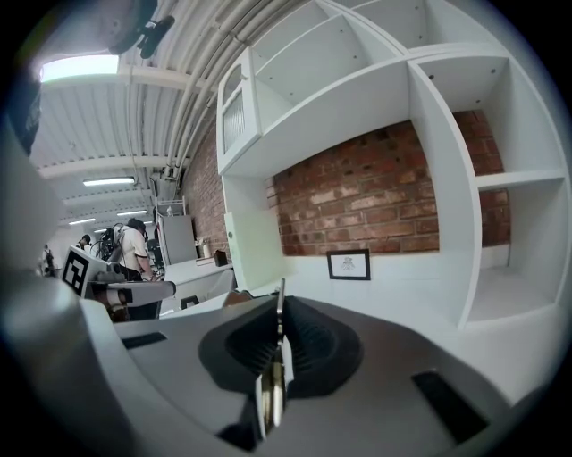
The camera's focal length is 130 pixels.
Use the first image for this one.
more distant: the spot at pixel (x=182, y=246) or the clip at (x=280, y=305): the spot at pixel (x=182, y=246)
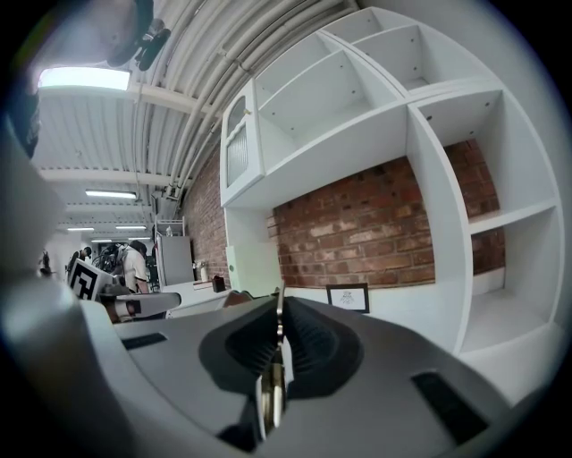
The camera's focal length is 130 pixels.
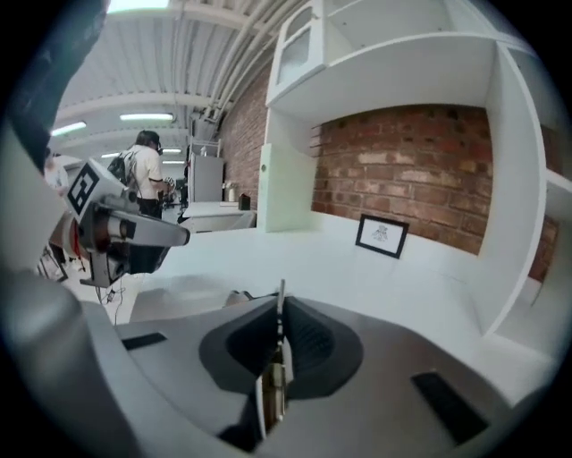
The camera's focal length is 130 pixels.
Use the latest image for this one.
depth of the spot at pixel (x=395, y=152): 0.371 meters
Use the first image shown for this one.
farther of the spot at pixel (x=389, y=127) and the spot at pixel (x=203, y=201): the spot at pixel (x=203, y=201)
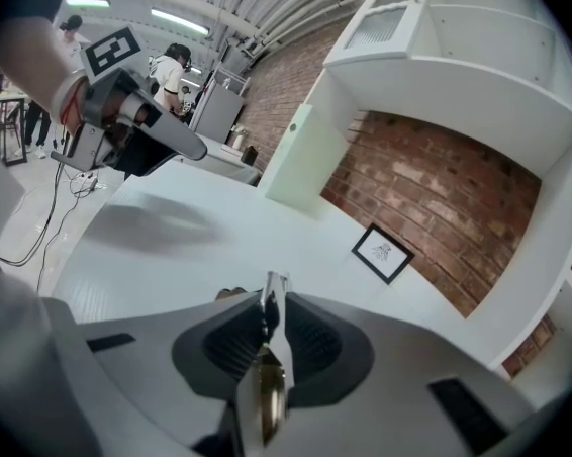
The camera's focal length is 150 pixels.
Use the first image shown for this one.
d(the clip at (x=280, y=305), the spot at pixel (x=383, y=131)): 0.627 meters
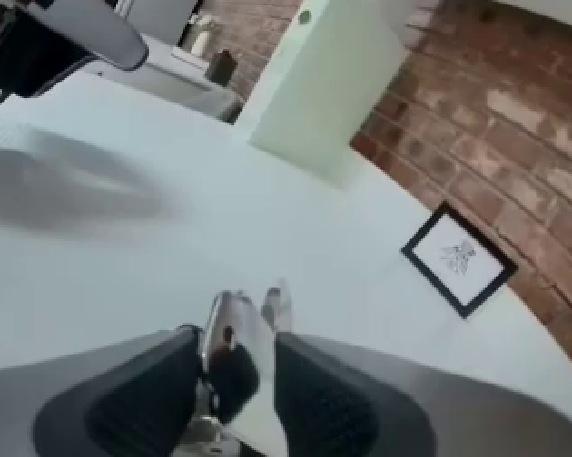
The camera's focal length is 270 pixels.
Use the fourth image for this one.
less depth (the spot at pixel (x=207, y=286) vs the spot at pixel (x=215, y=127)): the spot at pixel (x=207, y=286)
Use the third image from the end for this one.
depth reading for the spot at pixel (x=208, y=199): 2.098 meters
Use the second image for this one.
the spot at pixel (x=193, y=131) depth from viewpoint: 1.515 meters
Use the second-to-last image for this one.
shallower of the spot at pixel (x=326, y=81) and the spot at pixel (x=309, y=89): the spot at pixel (x=326, y=81)
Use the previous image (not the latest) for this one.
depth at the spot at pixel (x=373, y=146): 0.536 meters
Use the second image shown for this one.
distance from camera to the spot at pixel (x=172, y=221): 2.243 meters
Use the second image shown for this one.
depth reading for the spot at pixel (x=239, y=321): 0.067 meters
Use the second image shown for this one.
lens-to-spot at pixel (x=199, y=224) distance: 1.836 meters
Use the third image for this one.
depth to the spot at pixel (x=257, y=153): 1.211 meters
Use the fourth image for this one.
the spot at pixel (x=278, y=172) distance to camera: 0.453 meters
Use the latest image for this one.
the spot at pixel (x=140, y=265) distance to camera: 0.153 meters
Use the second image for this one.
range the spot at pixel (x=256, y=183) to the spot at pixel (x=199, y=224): 1.873 meters
